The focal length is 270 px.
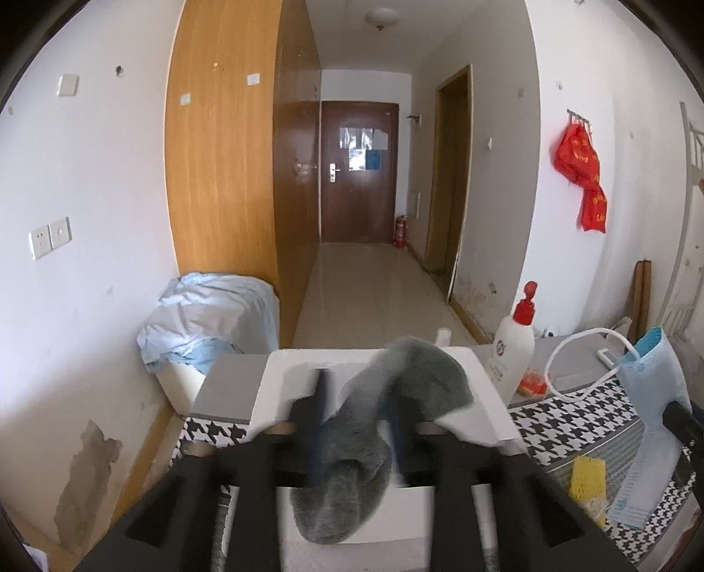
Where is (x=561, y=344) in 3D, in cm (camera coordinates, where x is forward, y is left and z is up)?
(48.0, -47.2, -8.8)

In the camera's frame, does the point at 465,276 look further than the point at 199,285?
Yes

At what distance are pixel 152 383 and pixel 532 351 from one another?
141.4cm

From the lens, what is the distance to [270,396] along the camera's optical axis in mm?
180

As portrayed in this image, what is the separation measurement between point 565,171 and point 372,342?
157.1 cm

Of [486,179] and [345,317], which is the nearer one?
[486,179]

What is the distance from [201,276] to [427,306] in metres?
1.726

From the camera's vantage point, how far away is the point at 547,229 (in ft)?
3.690

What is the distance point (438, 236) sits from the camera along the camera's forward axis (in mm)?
2692

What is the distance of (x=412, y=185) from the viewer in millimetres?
3209

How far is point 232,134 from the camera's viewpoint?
0.969m

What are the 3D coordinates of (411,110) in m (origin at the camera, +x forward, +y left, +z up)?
(2.916, -0.777, 2.658)

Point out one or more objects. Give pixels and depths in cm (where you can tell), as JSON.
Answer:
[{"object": "yellow sponge", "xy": [588, 478]}, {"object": "cloth-covered bin", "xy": [211, 317], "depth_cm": 100.2}, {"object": "grey sock", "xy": [352, 449], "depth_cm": 9.1}, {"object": "white foam box", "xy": [282, 387], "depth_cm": 18.9}]

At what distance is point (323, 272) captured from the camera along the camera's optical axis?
2.822 meters

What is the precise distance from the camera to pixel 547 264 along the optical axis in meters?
1.223

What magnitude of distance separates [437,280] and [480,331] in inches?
42.09

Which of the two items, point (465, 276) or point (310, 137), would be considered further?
point (310, 137)

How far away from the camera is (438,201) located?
251.9cm
